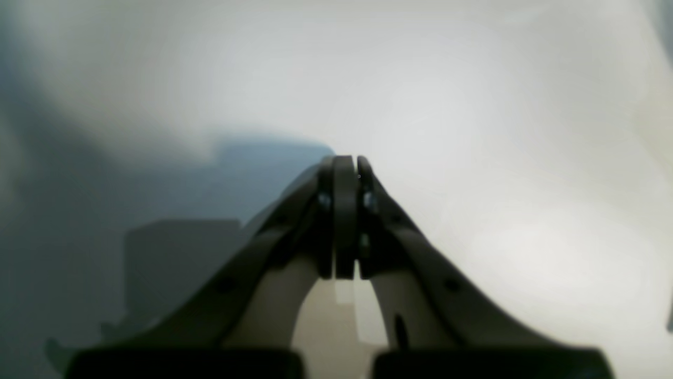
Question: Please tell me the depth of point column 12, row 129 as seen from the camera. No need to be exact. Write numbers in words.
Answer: twelve centimetres

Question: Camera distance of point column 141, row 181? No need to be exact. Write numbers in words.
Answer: thirteen centimetres

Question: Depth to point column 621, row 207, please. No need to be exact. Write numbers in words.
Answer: thirteen centimetres

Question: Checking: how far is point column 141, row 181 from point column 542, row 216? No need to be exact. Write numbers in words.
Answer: eighteen centimetres

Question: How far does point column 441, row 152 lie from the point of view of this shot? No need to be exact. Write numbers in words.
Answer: thirteen centimetres

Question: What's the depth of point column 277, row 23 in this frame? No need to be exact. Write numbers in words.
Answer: twelve centimetres

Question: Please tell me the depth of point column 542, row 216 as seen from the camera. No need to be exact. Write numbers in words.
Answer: thirteen centimetres

